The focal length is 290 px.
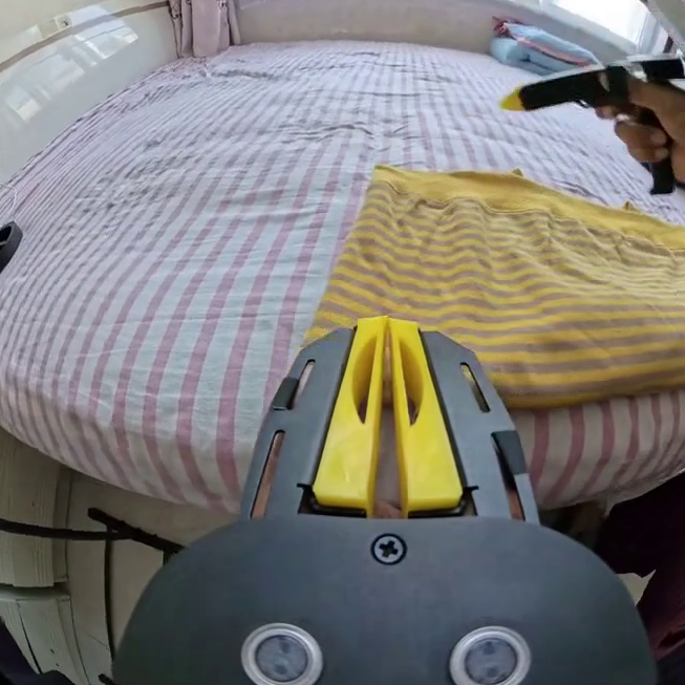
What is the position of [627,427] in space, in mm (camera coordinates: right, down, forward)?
(302, 100, 215)

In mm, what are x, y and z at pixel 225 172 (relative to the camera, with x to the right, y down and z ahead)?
(-228, -310, 477)

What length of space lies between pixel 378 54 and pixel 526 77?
782 millimetres

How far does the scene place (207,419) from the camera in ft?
0.851

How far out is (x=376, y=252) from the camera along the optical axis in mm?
312

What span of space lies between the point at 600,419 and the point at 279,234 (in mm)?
453

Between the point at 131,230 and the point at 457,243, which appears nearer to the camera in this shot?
the point at 457,243

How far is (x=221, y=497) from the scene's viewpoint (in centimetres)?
27.9

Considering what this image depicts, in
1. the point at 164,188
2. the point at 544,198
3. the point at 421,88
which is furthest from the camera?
the point at 421,88

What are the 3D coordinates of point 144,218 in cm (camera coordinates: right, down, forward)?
(-35.4, -20.6, 42.9)

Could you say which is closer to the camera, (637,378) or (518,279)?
(637,378)

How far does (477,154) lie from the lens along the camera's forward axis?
47.3 centimetres

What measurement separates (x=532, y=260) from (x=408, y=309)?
185 mm

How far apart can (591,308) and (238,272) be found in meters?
0.413

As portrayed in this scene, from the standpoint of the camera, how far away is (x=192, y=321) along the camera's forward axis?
30.8 cm

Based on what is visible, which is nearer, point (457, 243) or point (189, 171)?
point (457, 243)

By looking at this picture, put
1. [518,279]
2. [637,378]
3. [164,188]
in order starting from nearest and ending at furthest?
[637,378]
[518,279]
[164,188]

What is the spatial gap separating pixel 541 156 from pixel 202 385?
2.540 feet

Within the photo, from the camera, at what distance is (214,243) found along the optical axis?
0.382m

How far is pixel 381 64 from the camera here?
2.934 ft

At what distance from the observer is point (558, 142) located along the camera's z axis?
54.6cm

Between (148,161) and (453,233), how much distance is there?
2.308 ft

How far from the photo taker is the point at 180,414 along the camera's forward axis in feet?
0.854
